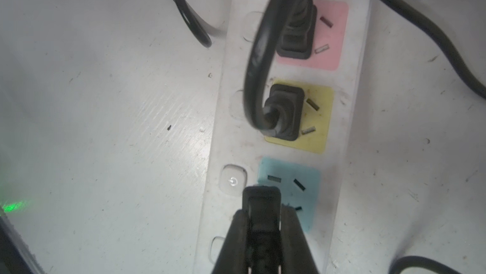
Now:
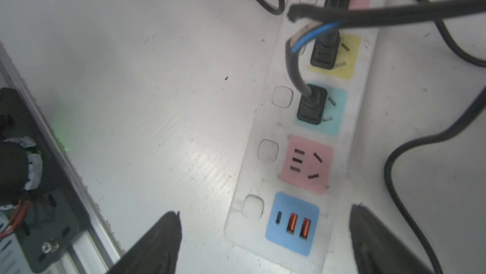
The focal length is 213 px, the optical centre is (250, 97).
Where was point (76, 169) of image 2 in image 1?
[21, 236]
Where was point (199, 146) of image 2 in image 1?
[146, 212]
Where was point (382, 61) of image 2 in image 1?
[365, 103]
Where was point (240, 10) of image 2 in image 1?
[178, 35]
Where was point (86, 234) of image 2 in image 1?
out of view
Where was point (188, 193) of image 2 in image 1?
[140, 265]
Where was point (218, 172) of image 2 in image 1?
[170, 243]
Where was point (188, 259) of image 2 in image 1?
out of view
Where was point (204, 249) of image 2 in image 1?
out of view
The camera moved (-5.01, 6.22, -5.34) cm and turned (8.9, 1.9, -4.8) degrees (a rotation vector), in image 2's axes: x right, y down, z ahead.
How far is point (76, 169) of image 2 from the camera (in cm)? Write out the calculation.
In image 1: (21, 236)
Lens distortion: small, but non-square pixels can throw off triangulation
Depth by eye ≈ 23.1 cm
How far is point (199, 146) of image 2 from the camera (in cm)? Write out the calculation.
In image 1: (146, 212)
Lens distortion: small, but non-square pixels can throw off triangulation
Depth by eye ≈ 21.1 cm
